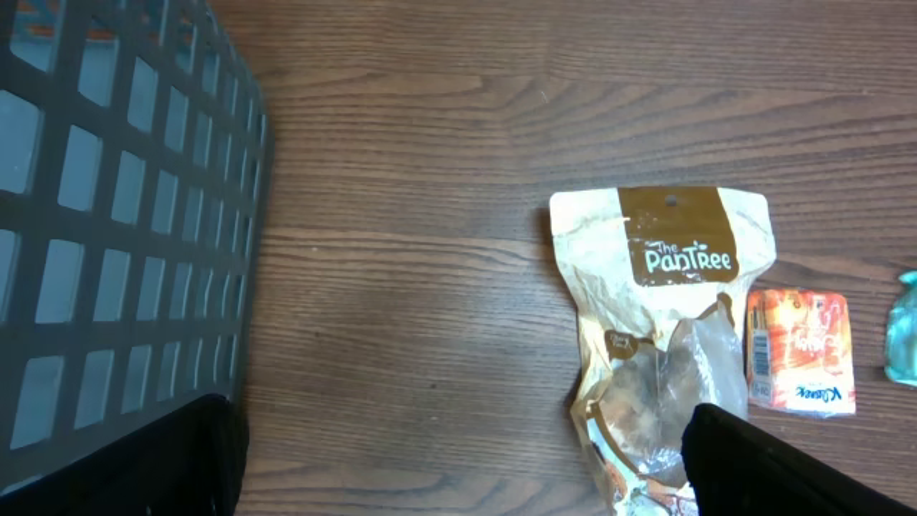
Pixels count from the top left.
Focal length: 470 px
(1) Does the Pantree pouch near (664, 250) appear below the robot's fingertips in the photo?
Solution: nope
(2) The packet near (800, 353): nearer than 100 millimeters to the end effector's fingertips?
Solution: nope
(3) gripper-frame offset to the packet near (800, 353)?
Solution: right: 214 millimeters, down: 108 millimeters, forward: 164 millimeters
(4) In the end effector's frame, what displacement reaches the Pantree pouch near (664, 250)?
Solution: right: 123 millimeters, down: 46 millimeters, forward: 184 millimeters
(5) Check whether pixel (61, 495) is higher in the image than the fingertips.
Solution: nope
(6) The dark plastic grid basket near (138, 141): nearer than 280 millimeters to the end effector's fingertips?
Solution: yep
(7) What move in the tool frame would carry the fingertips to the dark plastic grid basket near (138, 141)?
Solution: left: 122 millimeters, up: 35 millimeters, forward: 107 millimeters
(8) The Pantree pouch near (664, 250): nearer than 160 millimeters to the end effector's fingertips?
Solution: nope
